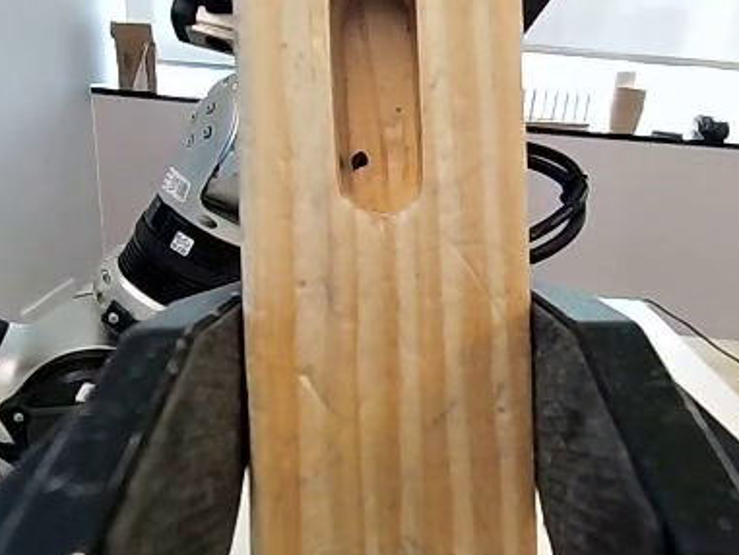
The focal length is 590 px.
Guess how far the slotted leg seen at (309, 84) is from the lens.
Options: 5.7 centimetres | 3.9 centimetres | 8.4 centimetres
8.4 centimetres
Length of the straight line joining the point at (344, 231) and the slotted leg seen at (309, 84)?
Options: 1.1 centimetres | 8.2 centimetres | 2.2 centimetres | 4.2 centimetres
2.2 centimetres
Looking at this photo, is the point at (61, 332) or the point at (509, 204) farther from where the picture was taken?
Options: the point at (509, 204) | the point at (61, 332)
the point at (61, 332)
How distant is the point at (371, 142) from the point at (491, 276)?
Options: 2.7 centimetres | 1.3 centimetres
2.7 centimetres
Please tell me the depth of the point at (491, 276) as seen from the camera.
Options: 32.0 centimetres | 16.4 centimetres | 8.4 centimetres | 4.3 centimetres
8.4 centimetres
